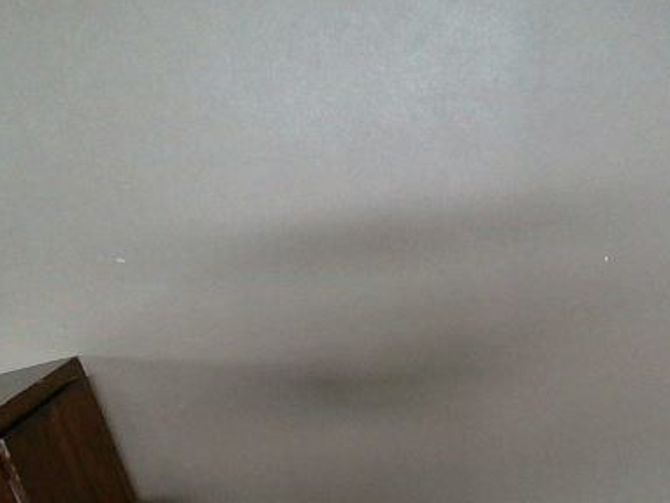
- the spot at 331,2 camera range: 0.443 meters
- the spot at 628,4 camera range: 0.425 meters
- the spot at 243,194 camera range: 0.469 meters
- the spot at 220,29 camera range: 0.452 meters
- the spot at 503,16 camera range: 0.434 meters
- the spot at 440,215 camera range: 0.458 meters
